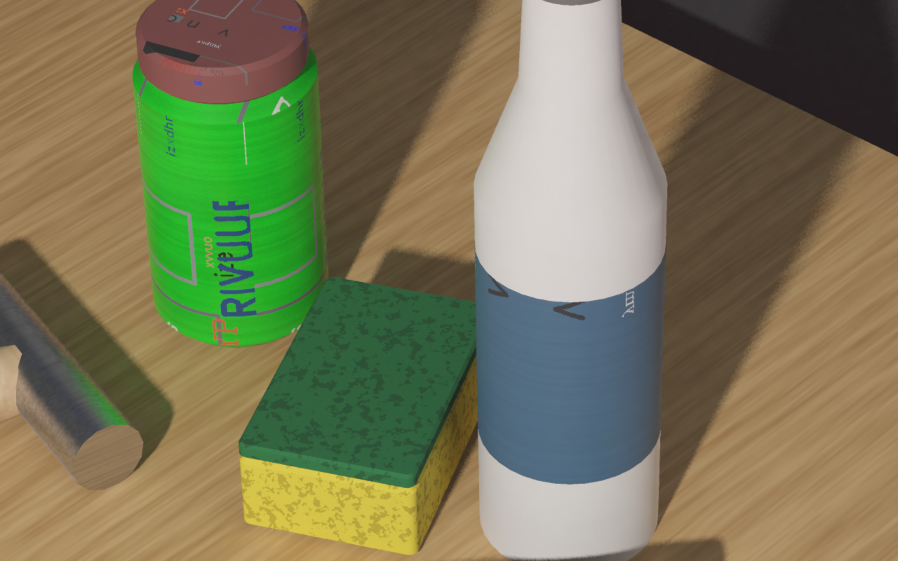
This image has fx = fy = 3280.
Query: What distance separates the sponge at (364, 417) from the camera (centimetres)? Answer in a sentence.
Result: Relative to the camera, the sponge at (364, 417) sits at a depth of 108.8 cm.
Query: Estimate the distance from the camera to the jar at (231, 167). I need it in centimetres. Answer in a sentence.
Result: From the lens, the jar at (231, 167) is about 111.9 cm away.
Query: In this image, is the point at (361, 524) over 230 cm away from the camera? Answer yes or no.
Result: no
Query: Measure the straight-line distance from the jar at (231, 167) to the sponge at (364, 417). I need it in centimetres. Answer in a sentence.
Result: The segment joining the jar at (231, 167) and the sponge at (364, 417) has a length of 10.1 cm.
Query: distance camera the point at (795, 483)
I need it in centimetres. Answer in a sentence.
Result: The image puts the point at (795, 483) at a depth of 111.3 cm.
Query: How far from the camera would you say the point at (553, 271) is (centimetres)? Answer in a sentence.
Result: The point at (553, 271) lies at roughly 100.2 cm from the camera.
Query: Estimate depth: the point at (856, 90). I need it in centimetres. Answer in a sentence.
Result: Looking through the camera, the point at (856, 90) is about 135.5 cm away.
